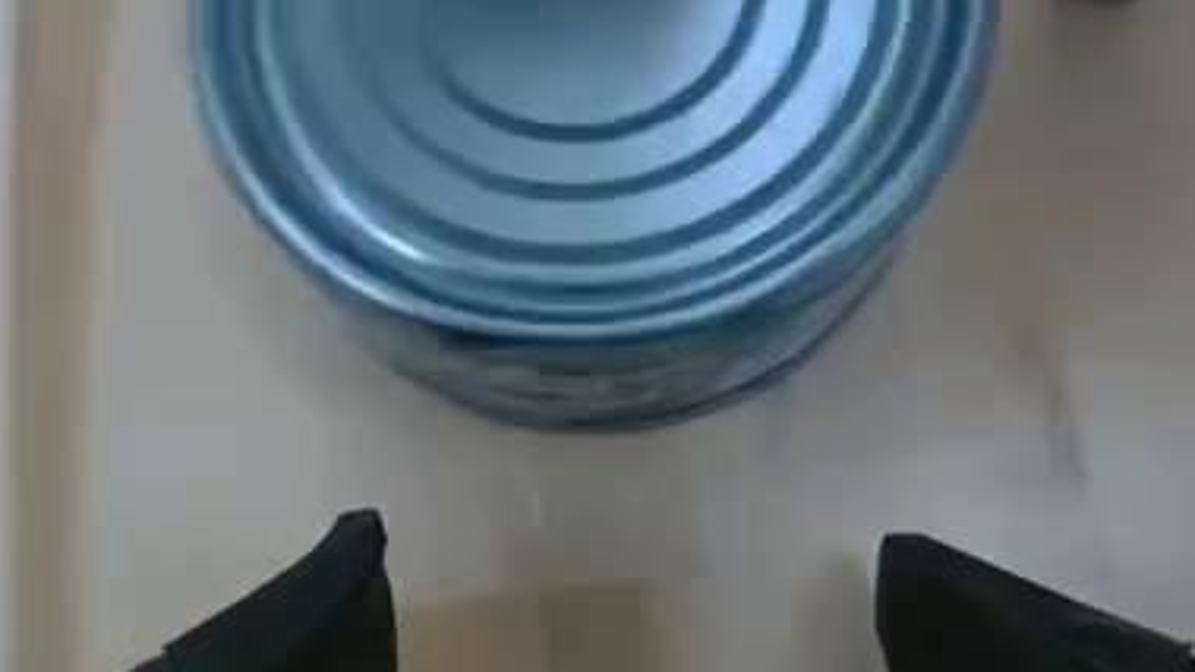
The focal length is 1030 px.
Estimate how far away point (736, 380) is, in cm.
11.9
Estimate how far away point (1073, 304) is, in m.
0.123
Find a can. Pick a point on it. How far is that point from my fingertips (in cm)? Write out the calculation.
Where the fingertips would meet: at (654, 572), depth ≈ 10.9 cm
Can: at (591, 45), depth ≈ 9.5 cm
Ahead = object depth - fingertip depth = 9.5 - 10.9 = -1.4 cm
Right of the fingertips ≈ -0.7 cm
Down from the fingertips ≈ -5.1 cm
Straight-line distance = √(ahead² + right² + down²) = √((-1.4)² + (-0.7)² + (-5.1)²) = 5.3 cm
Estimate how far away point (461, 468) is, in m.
0.125
